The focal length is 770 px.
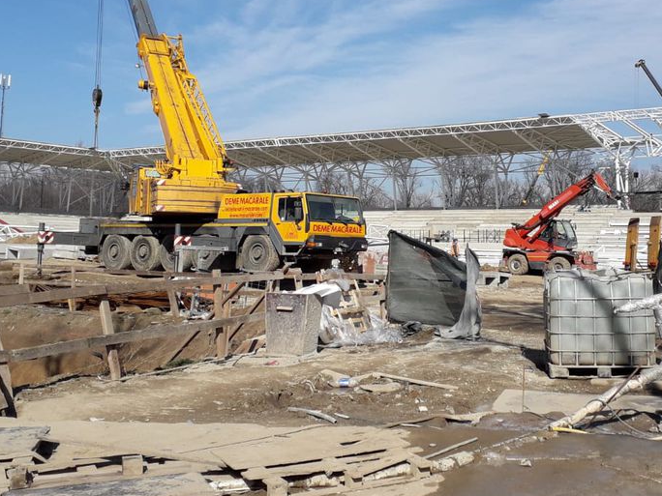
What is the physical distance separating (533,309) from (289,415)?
1183cm

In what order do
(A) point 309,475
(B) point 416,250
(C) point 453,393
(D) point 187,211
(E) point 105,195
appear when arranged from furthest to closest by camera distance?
(E) point 105,195 → (D) point 187,211 → (B) point 416,250 → (C) point 453,393 → (A) point 309,475

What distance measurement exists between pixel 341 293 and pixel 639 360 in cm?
604

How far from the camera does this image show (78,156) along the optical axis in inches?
2210

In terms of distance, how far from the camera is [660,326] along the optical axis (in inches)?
300

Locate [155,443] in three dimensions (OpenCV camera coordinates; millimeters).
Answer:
(-1597, 1783, 7520)

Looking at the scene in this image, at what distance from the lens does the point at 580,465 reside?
683 cm

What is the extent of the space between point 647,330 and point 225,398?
5.62m

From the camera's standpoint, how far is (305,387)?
10185 millimetres

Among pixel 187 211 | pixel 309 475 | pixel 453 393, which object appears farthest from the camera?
pixel 187 211

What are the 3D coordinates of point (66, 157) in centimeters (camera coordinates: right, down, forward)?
(-1840, -647, 5590)

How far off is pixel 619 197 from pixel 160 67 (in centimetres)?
2455

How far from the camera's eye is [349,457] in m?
6.66

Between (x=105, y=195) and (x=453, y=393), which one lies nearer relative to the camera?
(x=453, y=393)

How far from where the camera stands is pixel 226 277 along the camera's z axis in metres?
13.5

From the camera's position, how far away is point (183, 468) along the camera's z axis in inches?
253

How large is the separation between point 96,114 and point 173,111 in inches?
168

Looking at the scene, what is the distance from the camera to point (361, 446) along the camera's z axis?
6960mm

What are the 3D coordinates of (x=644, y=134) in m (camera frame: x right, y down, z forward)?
(16.52, -5.94, 39.24)

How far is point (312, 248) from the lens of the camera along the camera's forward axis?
75.1 ft

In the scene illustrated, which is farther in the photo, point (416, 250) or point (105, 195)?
point (105, 195)

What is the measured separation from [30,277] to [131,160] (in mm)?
37487

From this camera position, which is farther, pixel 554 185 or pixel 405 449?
pixel 554 185
